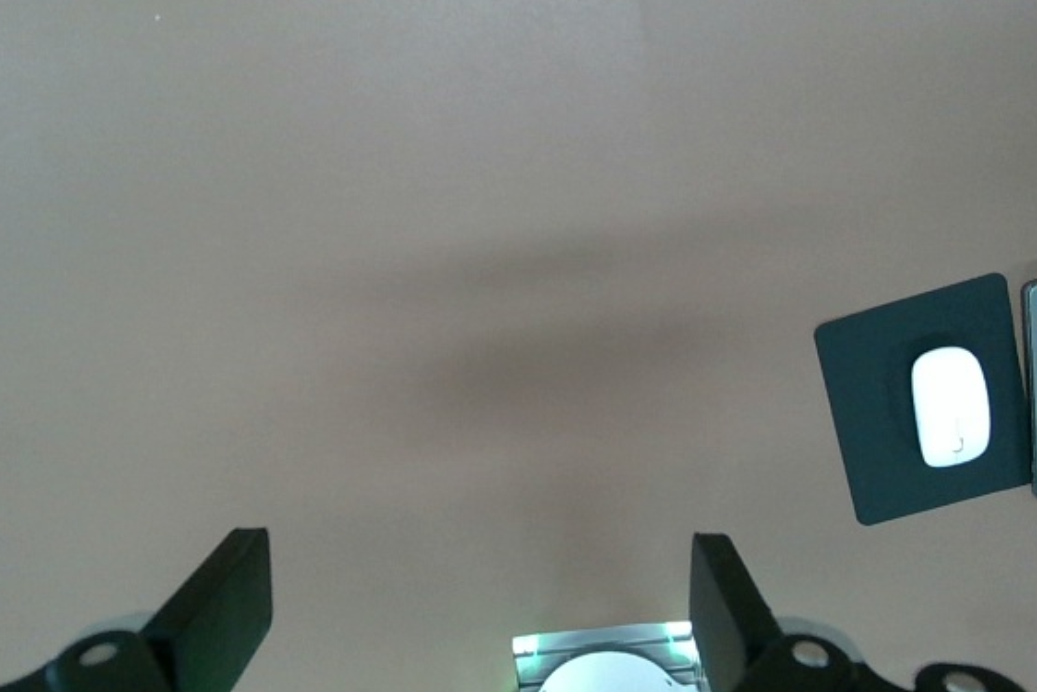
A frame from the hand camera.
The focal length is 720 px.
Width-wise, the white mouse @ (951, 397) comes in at 0.06 meters.
